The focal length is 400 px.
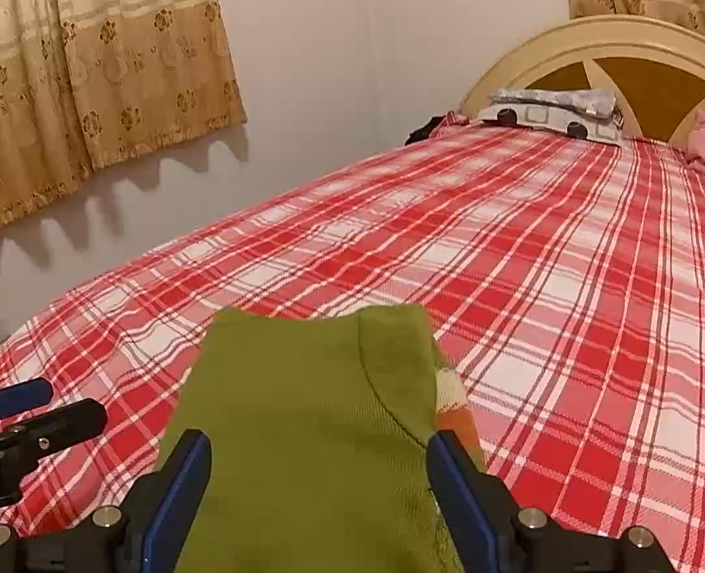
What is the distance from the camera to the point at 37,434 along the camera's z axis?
119 mm

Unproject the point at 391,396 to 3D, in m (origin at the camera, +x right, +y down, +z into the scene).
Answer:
(0.025, 0.067, 0.241)

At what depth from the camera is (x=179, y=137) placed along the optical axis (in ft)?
4.34

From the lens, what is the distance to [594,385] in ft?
0.97

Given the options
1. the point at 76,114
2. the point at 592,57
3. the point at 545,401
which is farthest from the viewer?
the point at 592,57

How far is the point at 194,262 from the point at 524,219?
1.697 feet

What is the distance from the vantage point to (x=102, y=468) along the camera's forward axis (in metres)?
0.27

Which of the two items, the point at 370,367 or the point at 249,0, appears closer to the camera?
the point at 370,367

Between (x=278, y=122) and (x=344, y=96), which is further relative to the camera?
(x=344, y=96)

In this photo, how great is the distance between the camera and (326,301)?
0.45 metres

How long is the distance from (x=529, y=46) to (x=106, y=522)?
2016 millimetres

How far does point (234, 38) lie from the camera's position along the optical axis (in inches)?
55.17

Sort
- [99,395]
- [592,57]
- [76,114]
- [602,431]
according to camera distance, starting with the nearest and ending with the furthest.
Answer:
[602,431] → [99,395] → [76,114] → [592,57]

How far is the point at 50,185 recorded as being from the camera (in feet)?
3.21

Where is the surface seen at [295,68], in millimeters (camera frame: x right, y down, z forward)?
(-241, -1033, 1676)

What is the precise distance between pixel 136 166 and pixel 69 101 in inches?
15.01

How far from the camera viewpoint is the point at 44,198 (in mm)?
973

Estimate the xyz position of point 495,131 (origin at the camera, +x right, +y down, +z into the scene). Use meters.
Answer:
(0.512, -0.559, 1.296)

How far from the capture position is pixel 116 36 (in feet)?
3.27

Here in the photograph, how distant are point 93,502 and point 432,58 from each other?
2.20 meters

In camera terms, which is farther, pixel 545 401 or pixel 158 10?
pixel 158 10

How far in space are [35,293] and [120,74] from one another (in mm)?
812

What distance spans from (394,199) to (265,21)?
1.35 metres
